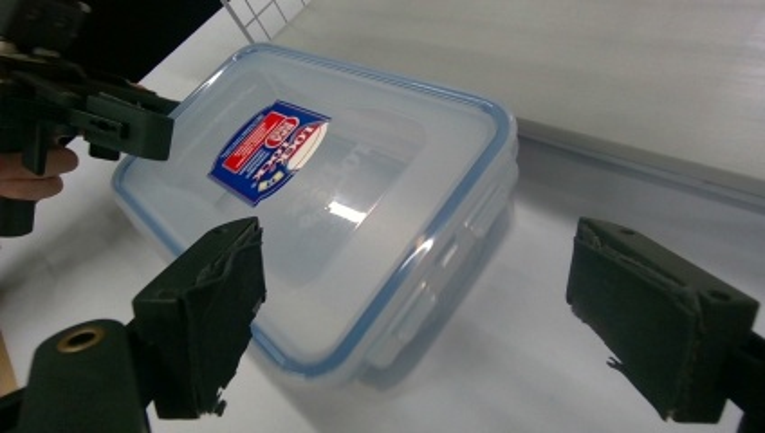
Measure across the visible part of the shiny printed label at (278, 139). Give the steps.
Real size ≈ 4.9 cm
Edge pixels: (230, 188), (308, 110)
Apparent size = √((308 − 230)² + (188 − 110)²) = 110 px
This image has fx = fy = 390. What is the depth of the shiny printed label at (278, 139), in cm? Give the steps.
Depth = focal length × real size ÷ apparent size = 390 × 4.9 ÷ 110 = 17.4 cm
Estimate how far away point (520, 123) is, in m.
0.210
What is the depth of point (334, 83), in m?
0.185
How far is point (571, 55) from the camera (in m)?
0.220
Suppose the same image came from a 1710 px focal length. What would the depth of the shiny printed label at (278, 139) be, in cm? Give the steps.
Depth = focal length × real size ÷ apparent size = 1710 × 4.9 ÷ 110 = 76.2 cm
